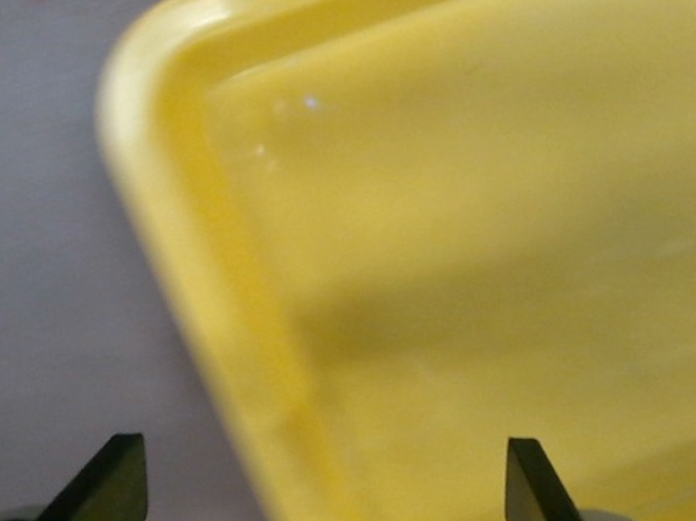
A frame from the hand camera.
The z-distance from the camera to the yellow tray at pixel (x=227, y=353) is 19.9 cm.
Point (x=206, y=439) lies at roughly 23.9 cm from the camera.
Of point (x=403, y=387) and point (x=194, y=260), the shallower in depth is point (x=194, y=260).
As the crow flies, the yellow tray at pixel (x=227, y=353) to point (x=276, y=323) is 2.8 cm.
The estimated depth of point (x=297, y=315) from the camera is 22.5 cm.
